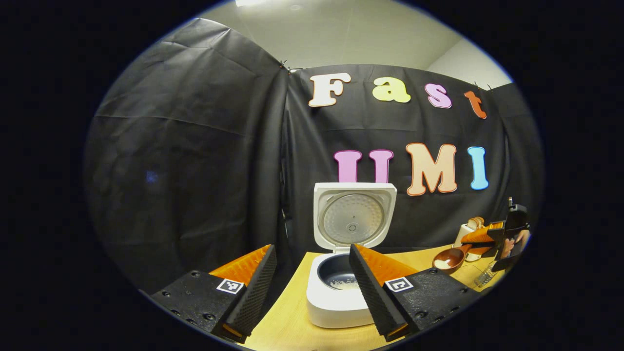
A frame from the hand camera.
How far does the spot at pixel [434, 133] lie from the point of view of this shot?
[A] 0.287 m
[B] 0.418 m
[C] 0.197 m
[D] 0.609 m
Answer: D
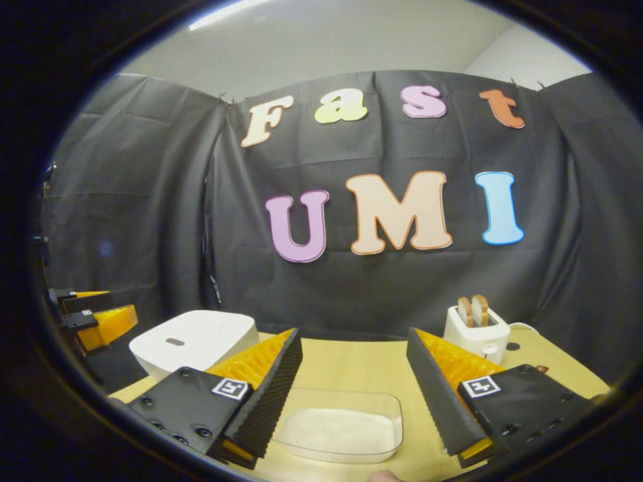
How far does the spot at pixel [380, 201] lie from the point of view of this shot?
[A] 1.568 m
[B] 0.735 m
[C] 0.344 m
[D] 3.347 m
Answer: B
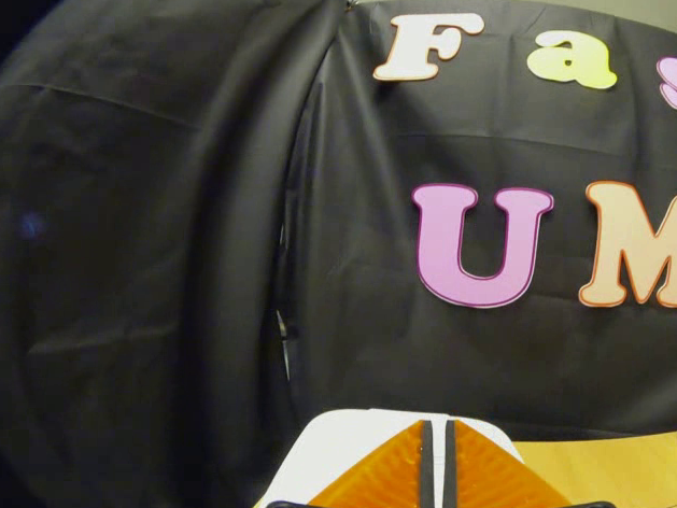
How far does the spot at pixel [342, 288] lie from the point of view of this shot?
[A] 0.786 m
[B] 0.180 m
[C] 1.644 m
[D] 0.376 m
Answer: A
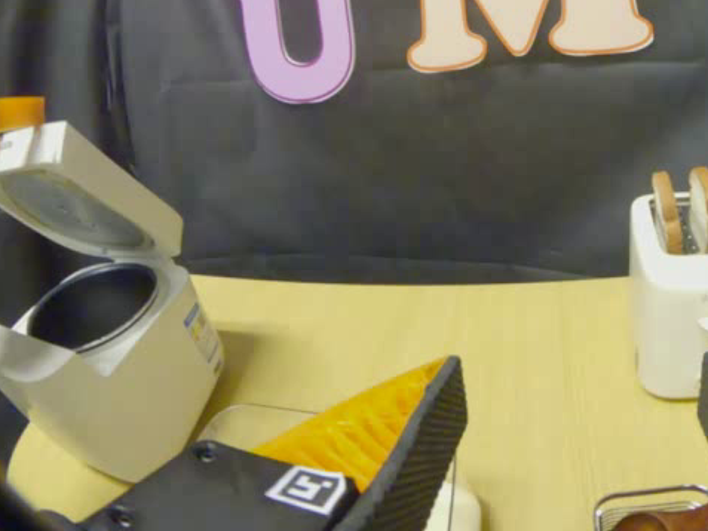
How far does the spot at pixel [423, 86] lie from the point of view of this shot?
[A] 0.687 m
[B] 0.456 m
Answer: A
